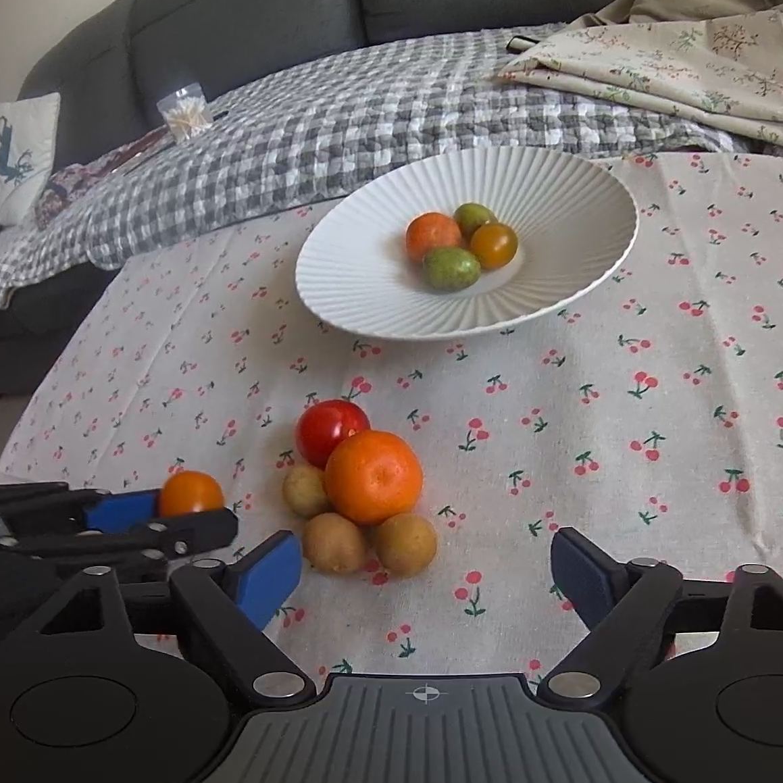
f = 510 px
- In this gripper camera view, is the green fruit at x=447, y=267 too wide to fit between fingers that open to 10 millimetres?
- Yes
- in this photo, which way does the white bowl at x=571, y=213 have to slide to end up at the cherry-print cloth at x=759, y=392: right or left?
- Right
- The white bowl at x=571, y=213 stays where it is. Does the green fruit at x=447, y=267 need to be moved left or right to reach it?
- Right
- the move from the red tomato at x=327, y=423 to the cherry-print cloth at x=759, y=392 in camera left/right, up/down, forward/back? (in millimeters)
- Right by 211 millimetres, up by 15 millimetres, back by 24 millimetres
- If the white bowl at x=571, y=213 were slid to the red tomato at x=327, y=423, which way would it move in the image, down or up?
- Down
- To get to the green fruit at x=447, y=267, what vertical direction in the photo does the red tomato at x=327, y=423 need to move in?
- Up
